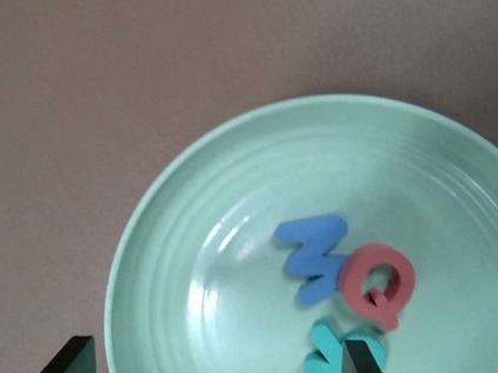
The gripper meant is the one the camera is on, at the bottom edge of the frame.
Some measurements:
Does the end effector need a leftward or rightward shift to align with the blue letter at x=312, y=255? right
Along the gripper's pointing direction, how far is the fingertip plane from the teal letter at x=329, y=353 (centimeters)? 4.0 cm
Would the jaws have to travel up or down in the wrist-cam image to be aimed directly at the blue letter at x=312, y=255? up
So is the teal letter at x=329, y=353 left of the fingers, or right of them? right
Along the direction of approach, how far does the blue letter at x=312, y=255 lie ahead of the tips (centimeters)? 4.2 cm
